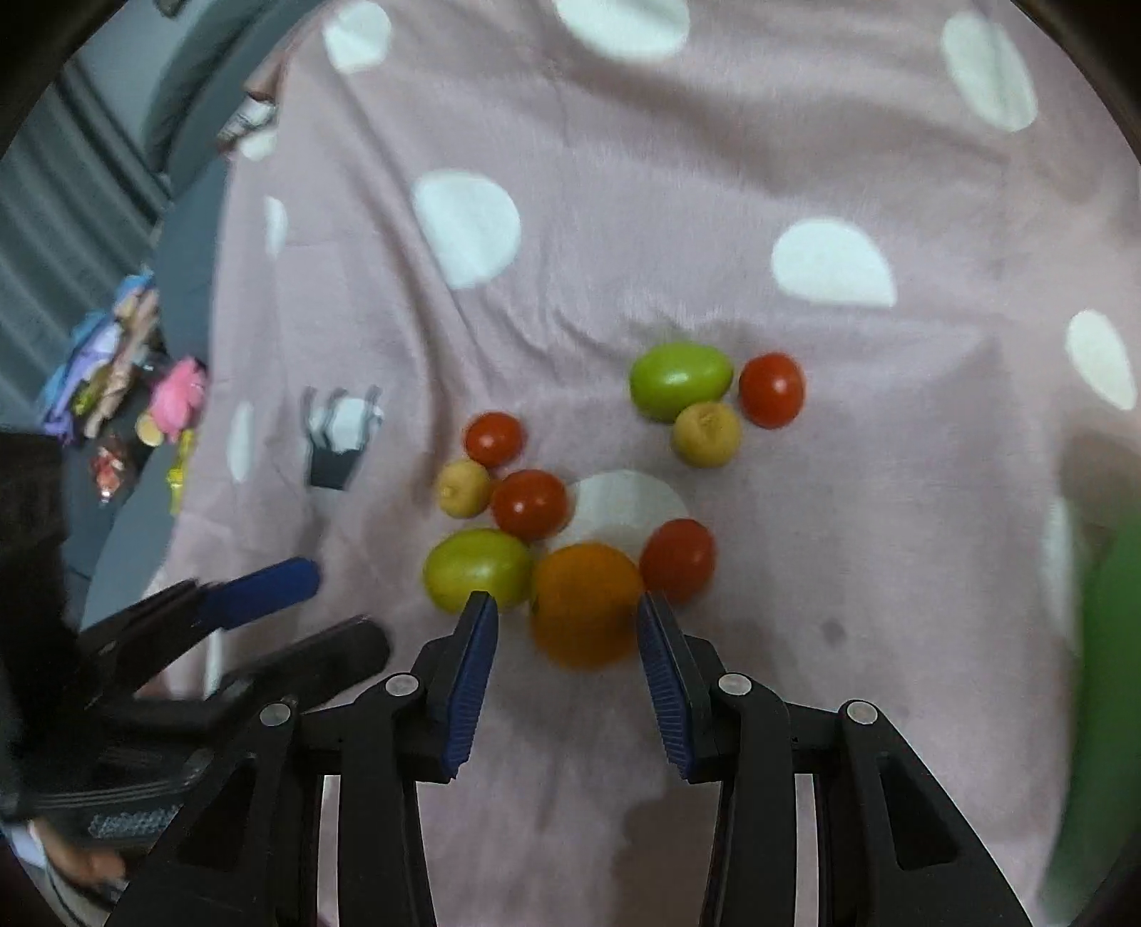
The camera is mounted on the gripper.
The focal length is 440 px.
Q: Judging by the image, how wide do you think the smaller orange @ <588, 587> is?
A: 0.026 m wide.
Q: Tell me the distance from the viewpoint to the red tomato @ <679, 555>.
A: It's roughly 0.131 m from the lens.
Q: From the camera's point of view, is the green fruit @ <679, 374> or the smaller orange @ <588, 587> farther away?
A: Probably the green fruit.
